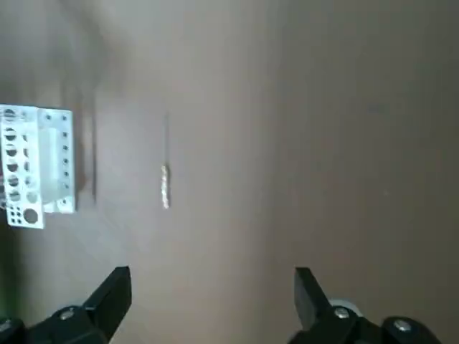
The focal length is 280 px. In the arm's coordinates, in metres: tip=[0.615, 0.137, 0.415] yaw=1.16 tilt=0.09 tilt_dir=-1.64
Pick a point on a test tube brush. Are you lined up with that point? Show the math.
Test tube brush: pixel (165, 183)
Going straight down, the gripper lands at: (245, 170)
Offset right in the picture ≈ -0.166 m
Offset up in the picture ≈ -0.028 m
Picture right, in the arm's axes = (cos(yaw), sin(yaw)) = (cos(1.16), sin(1.16)) = (0.399, 0.917)
Picture up, in the arm's axes = (-sin(yaw), cos(yaw)) = (-0.917, 0.399)
Move = offset right · picture right + offset up · picture up = -0.166 · (0.399, 0.917) + (-0.028) · (-0.917, 0.399) = (-0.041, -0.163) m
New position = tip + move = (0.615, 0.137) + (-0.041, -0.163) = (0.574, -0.026) m
Distance to move = √((-0.041)² + (-0.163)²) = 0.168 m
Lined up (within 0.02 m)? 0.168 ≥ 0.02, so no
